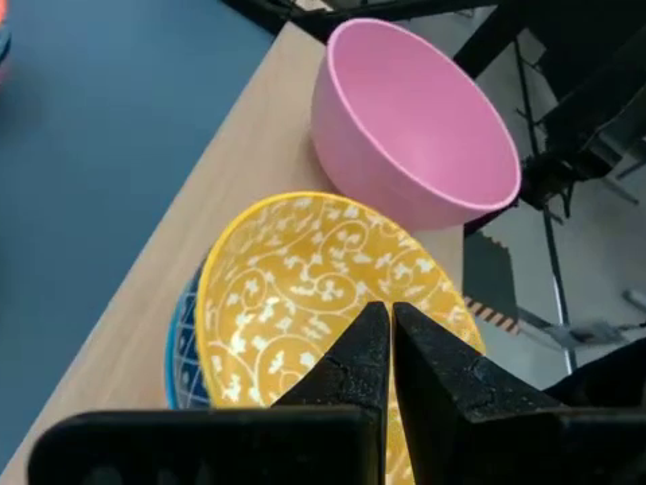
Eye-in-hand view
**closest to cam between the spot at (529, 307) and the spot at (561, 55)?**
The spot at (529, 307)

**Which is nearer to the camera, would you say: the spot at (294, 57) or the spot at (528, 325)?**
The spot at (294, 57)

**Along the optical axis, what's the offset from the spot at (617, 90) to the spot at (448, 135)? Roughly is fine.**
Approx. -10 inches

